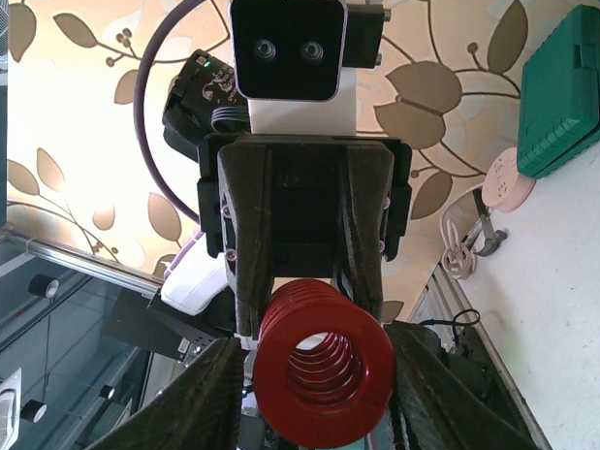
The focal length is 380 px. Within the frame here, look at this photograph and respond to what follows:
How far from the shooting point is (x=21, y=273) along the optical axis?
269.1 cm

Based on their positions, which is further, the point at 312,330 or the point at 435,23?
the point at 435,23

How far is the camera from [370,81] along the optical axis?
0.66 m

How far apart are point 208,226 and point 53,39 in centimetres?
73.2

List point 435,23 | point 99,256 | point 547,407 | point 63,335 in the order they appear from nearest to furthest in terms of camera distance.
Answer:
point 547,407
point 435,23
point 99,256
point 63,335

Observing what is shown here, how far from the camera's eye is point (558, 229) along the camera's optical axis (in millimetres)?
465

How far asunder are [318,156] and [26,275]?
3297 millimetres

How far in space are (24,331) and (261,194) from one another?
3582mm

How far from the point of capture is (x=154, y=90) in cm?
69.6

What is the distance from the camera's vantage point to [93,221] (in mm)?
833

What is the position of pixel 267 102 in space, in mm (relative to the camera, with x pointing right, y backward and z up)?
(-15, -172, 56)

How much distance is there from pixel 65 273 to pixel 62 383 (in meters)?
1.38

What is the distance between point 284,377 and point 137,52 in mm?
754

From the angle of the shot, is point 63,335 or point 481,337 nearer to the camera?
point 481,337

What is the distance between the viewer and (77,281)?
328.4 cm

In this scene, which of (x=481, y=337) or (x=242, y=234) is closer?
(x=242, y=234)

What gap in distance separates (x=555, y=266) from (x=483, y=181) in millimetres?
285

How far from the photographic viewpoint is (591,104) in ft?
1.43

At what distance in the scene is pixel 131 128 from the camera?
0.74 m

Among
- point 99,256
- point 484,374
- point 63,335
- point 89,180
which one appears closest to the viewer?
point 484,374

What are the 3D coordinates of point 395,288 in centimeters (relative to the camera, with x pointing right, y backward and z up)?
(20.7, -81.1, -13.6)

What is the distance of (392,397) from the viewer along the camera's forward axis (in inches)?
3.19

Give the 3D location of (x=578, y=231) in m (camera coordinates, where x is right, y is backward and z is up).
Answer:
(0.323, -0.432, -0.007)
